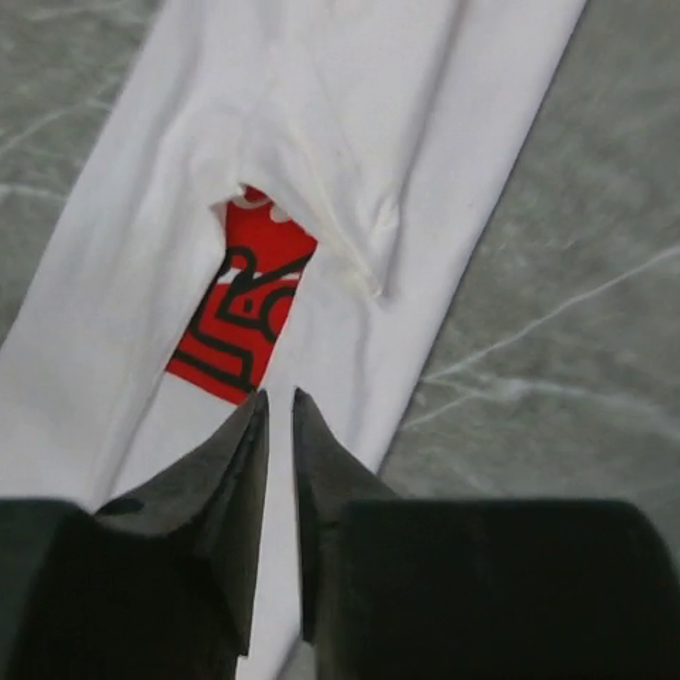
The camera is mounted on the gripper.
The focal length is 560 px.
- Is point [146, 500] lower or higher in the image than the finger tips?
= lower
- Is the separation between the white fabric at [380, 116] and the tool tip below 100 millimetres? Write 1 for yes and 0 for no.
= 0
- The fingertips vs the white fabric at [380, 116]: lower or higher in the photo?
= lower
